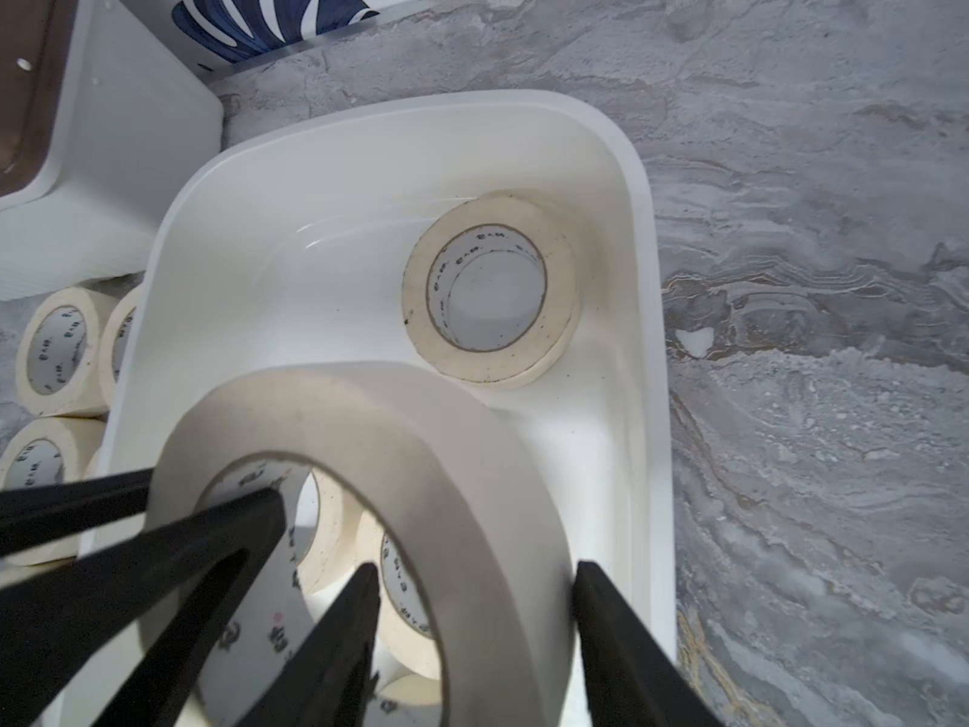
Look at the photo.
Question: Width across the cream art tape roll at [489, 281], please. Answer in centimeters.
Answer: Just about 12 cm.

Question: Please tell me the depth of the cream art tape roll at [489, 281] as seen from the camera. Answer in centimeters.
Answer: 31 cm.

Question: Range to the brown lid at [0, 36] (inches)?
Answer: It's about 10 in away.

